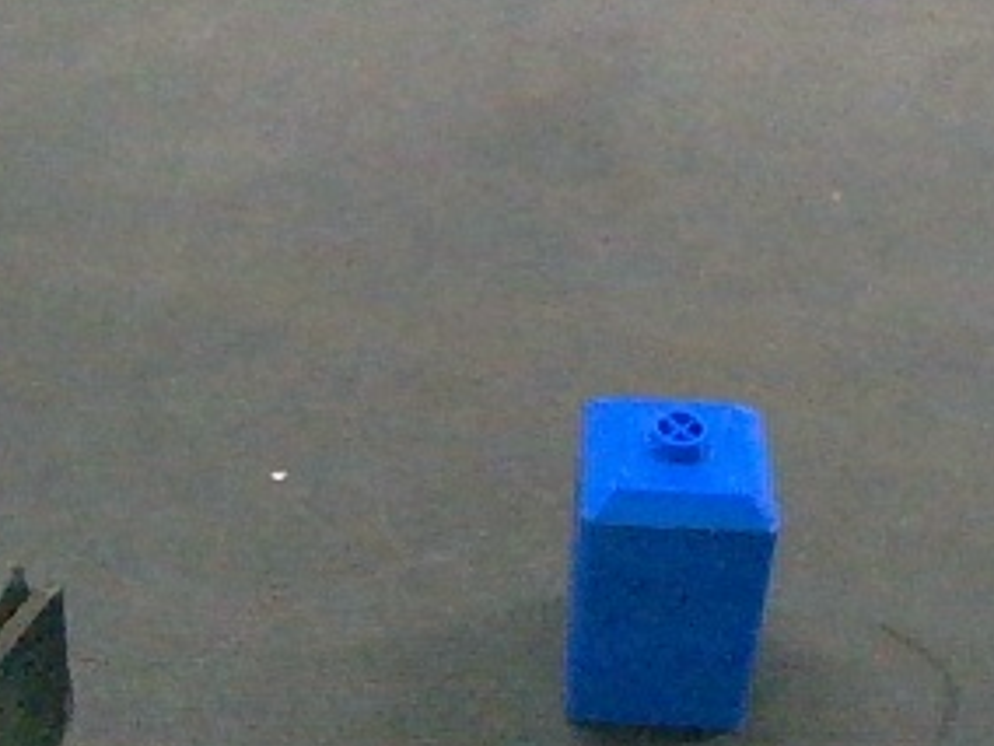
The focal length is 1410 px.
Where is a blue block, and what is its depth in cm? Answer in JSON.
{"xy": [673, 541], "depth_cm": 31.7}
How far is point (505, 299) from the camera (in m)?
0.52
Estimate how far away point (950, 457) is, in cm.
45.0
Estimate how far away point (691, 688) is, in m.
0.34
